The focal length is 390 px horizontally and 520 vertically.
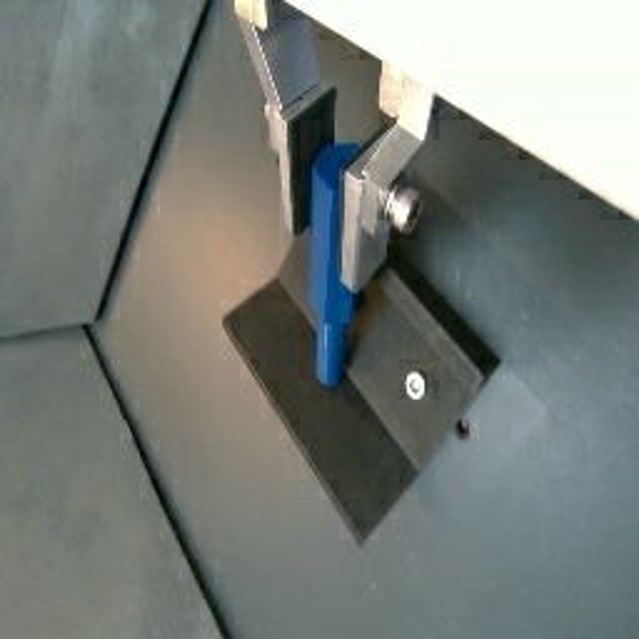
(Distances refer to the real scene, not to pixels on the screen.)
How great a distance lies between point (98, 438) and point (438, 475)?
0.28 metres

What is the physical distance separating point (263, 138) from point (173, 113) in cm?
9.7

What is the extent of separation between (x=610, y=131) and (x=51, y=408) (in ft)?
1.32

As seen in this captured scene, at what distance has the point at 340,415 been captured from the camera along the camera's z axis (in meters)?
0.21

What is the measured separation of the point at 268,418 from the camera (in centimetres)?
25.9

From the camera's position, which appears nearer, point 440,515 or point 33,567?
point 440,515

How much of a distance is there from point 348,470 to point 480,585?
7.7 cm

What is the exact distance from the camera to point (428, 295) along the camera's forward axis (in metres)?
0.17

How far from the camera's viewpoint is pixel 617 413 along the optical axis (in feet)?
0.52

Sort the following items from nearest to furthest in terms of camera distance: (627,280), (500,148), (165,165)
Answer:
1. (627,280)
2. (500,148)
3. (165,165)

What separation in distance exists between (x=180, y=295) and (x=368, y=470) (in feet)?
0.60

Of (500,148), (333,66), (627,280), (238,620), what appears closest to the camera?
(627,280)

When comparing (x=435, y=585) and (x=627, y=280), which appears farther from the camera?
(x=435, y=585)

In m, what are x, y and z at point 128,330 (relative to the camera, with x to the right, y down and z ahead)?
(-0.162, 0.008, 0.342)

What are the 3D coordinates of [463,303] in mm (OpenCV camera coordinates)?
(74, -6, 192)

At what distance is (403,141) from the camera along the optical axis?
10.8cm

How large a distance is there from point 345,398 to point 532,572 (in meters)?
0.11

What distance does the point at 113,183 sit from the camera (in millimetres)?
315

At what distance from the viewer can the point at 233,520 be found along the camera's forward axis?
0.28 metres

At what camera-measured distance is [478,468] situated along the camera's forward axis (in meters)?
0.19

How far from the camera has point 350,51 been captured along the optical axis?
0.732 ft

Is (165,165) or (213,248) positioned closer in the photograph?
(213,248)

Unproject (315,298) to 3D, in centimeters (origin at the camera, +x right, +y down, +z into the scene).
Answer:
(0.1, -0.7, 16.7)
